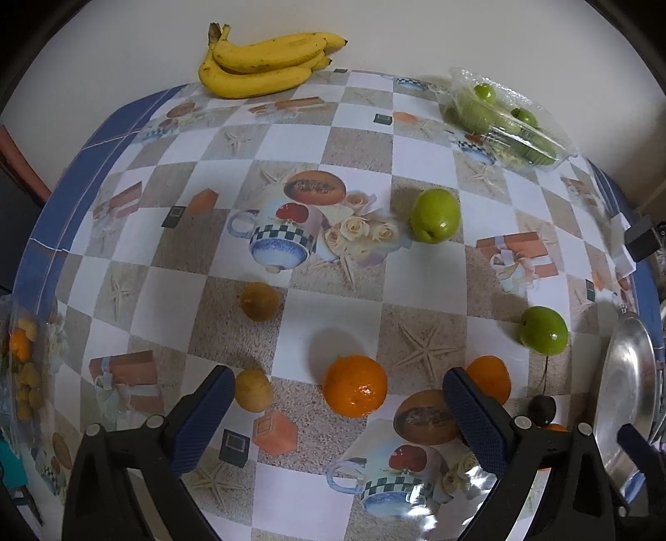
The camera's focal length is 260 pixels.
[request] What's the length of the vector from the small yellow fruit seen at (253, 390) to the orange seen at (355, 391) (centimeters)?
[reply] ~5.9 centimeters
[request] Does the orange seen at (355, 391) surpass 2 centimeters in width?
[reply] Yes
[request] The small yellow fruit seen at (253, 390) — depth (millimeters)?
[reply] ~135 millimeters
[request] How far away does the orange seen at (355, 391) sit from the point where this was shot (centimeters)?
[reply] ~12.9 centimeters
